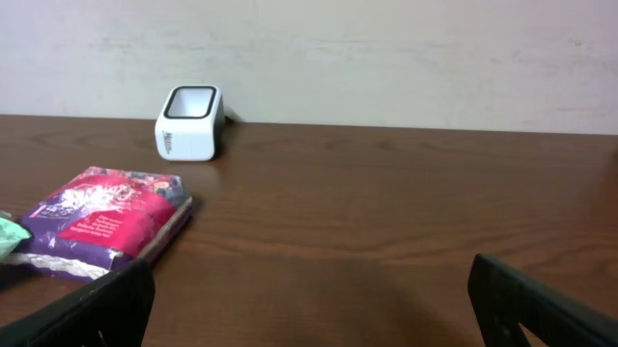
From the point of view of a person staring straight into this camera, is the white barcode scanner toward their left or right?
right
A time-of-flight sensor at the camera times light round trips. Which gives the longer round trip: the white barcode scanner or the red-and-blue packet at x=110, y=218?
the white barcode scanner
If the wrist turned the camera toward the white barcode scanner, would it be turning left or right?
left
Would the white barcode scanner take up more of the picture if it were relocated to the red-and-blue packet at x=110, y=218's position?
yes
